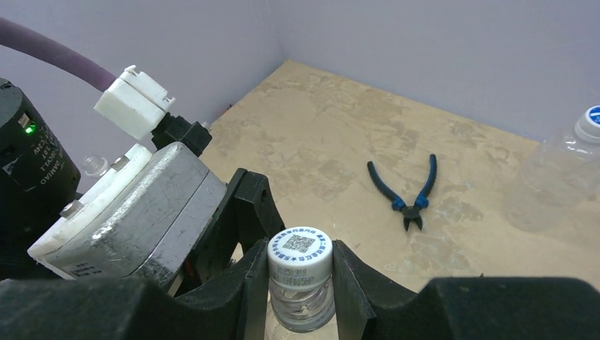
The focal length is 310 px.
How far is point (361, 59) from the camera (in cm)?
67.5
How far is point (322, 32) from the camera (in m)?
0.70
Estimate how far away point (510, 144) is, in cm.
52.8
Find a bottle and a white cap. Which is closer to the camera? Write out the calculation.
Bottle: at (557, 180), depth ≈ 34.2 cm
White cap: at (301, 247), depth ≈ 13.4 cm
Compare the depths: 13.4 < 34.2
Closer: white cap
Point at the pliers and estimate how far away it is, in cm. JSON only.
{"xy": [411, 212], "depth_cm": 47.7}
